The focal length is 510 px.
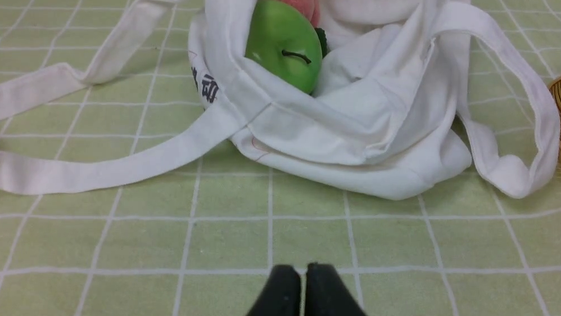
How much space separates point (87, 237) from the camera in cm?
29.5

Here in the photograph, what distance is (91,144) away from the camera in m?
0.359

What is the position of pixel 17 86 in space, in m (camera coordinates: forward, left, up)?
(0.392, 0.198, 0.054)

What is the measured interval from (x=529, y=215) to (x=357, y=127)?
0.121 meters

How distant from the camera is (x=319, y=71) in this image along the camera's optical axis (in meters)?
0.353

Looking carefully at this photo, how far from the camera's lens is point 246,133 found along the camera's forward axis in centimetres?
30.0

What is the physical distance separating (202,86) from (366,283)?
6.43 inches

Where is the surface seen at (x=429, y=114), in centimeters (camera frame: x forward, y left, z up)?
(30.2, -8.9, 2.6)

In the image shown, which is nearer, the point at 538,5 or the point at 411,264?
the point at 411,264

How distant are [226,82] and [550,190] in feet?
0.704

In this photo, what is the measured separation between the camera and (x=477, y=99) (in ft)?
1.296

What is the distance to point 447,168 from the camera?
0.296m

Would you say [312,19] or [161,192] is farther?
[312,19]

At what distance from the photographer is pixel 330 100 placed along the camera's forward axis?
0.337 meters

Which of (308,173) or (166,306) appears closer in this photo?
(166,306)

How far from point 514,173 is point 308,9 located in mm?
197

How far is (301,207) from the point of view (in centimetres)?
31.3
